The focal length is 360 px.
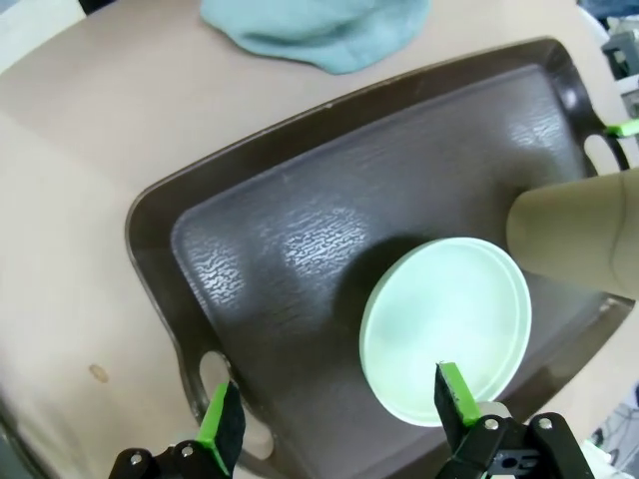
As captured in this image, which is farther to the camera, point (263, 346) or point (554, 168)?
point (554, 168)

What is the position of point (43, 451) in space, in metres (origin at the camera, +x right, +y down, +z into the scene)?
(-0.198, 0.149, 0.179)

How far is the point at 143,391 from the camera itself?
204 millimetres

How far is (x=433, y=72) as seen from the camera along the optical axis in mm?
237

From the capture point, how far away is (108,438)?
0.20 meters

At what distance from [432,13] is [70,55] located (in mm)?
268

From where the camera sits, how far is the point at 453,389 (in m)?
0.11

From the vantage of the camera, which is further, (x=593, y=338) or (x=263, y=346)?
(x=593, y=338)

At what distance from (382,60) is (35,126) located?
237 millimetres

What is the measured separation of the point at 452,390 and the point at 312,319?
131 millimetres

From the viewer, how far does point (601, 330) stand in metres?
0.30

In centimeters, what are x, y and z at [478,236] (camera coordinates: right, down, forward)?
(13.1, -0.9, 26.9)

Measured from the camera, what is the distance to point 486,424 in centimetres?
8.7

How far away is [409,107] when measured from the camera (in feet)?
0.81

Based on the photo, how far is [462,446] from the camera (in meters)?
0.08

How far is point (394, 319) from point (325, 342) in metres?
0.05

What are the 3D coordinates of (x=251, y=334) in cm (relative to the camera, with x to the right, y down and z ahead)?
(-4.0, 5.5, 22.0)

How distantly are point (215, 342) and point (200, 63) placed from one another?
0.577 ft

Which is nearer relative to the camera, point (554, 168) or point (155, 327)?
point (155, 327)

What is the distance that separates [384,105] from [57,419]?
12.46 inches

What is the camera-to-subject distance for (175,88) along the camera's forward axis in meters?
0.20
